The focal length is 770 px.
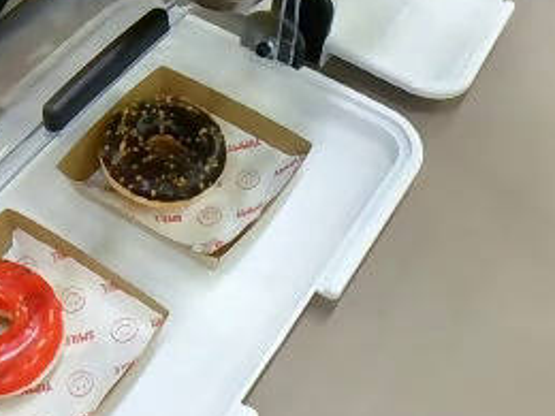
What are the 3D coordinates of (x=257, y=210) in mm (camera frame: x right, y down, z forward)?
(-15, 1, 563)

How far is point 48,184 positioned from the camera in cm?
56.2

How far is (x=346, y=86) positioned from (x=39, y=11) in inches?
12.28

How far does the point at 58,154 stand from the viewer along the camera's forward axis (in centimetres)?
57.8

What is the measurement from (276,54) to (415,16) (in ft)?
0.585

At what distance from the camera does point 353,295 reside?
544mm

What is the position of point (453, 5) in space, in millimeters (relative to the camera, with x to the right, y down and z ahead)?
(174, -205, 744)

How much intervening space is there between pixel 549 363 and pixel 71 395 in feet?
1.104

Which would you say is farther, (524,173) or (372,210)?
(524,173)

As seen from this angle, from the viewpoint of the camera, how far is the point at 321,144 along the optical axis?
23.97 inches

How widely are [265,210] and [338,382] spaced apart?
0.134 meters

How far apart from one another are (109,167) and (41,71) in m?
0.177

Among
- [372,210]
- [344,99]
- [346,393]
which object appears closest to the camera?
[346,393]

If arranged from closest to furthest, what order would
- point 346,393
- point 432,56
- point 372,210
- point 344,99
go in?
point 346,393 < point 372,210 < point 344,99 < point 432,56

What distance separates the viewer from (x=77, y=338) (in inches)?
19.31

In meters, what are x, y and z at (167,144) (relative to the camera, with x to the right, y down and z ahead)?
(-0.080, -0.047, 0.560)

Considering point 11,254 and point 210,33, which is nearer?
point 11,254

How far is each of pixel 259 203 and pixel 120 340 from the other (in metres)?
0.147

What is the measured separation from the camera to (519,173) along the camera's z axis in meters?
0.635

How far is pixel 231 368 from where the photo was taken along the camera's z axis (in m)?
0.492

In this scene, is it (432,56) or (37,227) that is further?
(432,56)

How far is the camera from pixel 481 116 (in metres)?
0.667

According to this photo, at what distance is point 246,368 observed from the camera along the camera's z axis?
493 mm
